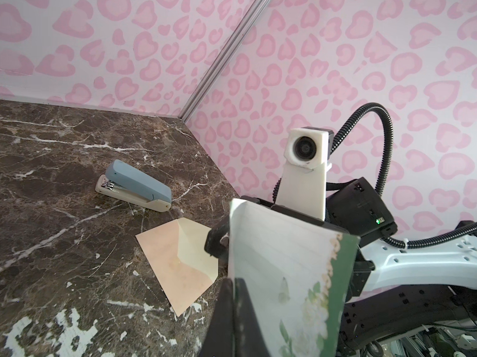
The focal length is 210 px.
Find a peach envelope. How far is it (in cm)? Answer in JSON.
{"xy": [174, 262], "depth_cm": 43.0}
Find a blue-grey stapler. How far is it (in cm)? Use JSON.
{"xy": [136, 188], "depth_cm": 42.7}
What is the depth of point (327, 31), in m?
0.651
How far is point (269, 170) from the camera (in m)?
0.792
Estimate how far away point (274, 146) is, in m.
0.772
